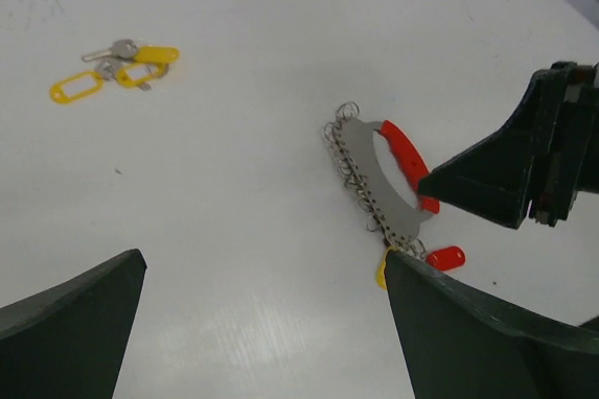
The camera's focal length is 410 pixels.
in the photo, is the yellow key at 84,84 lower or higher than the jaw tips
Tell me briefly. In the photo, the yellow key at 84,84 appears higher than the jaw tips.
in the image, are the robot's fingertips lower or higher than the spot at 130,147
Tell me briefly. In the image, the robot's fingertips appear lower than the spot at 130,147.
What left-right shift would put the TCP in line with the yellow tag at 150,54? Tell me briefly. Estimate: 11.4 cm left.
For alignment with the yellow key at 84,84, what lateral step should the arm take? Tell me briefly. Best guess: 17.0 cm left.
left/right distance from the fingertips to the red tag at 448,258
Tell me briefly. Probably 18.7 cm right.
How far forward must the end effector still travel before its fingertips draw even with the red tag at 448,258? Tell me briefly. Roughly 14.4 cm.
